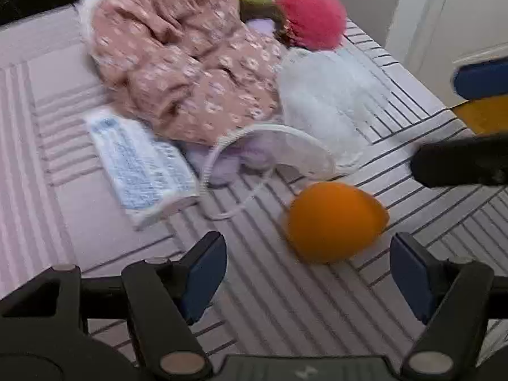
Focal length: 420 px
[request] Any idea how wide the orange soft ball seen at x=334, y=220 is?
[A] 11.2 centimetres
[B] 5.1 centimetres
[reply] [B] 5.1 centimetres
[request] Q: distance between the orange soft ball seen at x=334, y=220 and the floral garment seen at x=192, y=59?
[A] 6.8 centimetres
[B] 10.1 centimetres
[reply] [B] 10.1 centimetres
